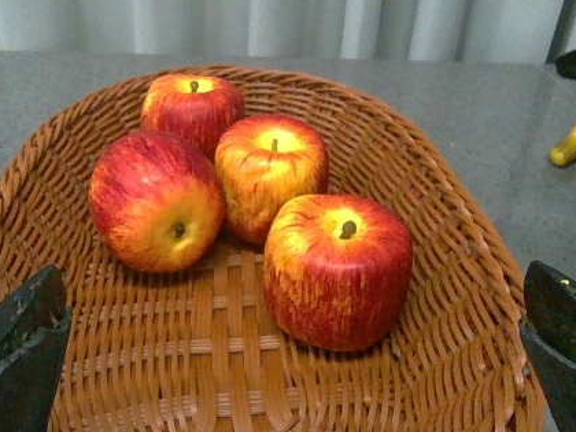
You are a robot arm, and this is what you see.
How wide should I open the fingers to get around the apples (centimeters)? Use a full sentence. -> To fit around the apples, the fingers should spread 6.5 centimetres.
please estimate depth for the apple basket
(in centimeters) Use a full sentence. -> The apple basket has a depth from the camera of 24.0 centimetres.
